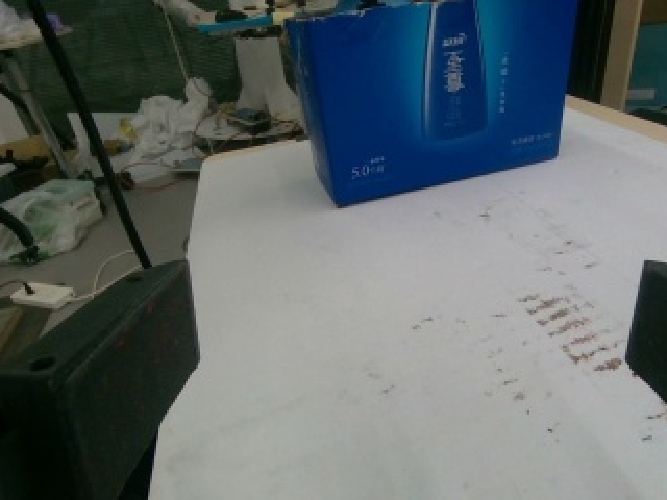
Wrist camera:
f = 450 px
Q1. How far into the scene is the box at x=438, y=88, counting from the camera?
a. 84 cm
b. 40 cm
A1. b. 40 cm

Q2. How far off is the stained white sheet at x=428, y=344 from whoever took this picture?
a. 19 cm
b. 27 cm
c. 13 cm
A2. b. 27 cm

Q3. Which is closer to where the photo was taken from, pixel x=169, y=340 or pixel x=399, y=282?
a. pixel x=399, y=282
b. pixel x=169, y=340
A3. b. pixel x=169, y=340

